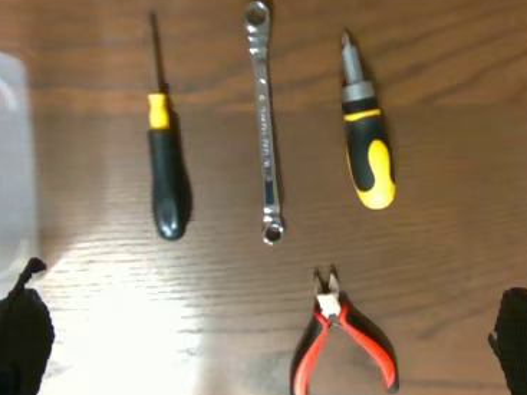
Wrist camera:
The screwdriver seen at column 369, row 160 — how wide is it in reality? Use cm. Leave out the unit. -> 2.4
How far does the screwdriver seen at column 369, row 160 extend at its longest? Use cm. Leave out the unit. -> 11.4
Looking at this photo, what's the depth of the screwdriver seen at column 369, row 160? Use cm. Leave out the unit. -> 30.6
